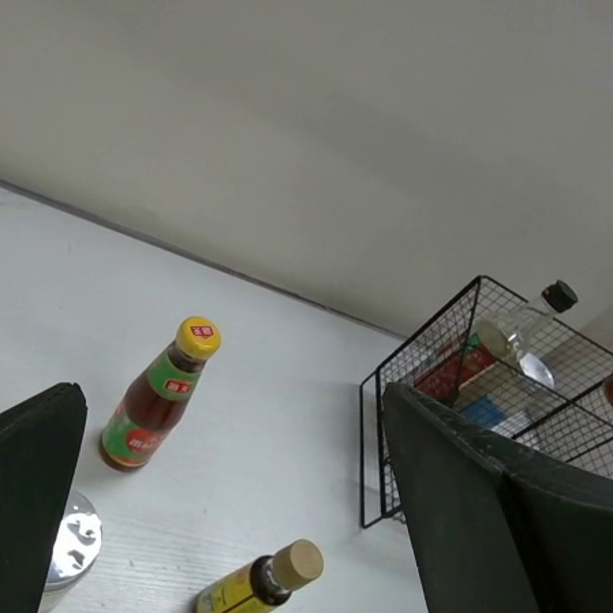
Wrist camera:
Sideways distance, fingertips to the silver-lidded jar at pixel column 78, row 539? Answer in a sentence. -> Centering the tool tip on the silver-lidded jar at pixel column 78, row 539 calls for a sideways translation of 4in left.
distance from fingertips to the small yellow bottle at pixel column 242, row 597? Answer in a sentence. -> The small yellow bottle at pixel column 242, row 597 is located 12in from the end effector's fingertips.
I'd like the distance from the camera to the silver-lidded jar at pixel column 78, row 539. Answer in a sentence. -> The distance from the camera to the silver-lidded jar at pixel column 78, row 539 comes out to 12in.
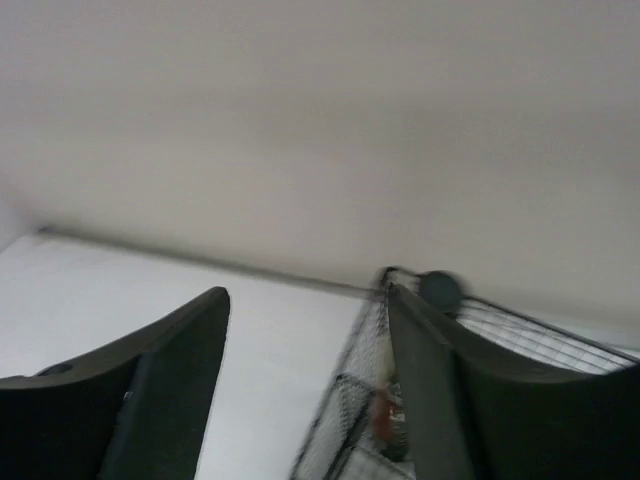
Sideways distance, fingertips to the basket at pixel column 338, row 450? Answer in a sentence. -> Centering the tool tip on the basket at pixel column 338, row 450 calls for a sideways translation of 1in right.
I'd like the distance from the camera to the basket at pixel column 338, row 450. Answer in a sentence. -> The distance from the camera to the basket at pixel column 338, row 450 comes out to 17in.
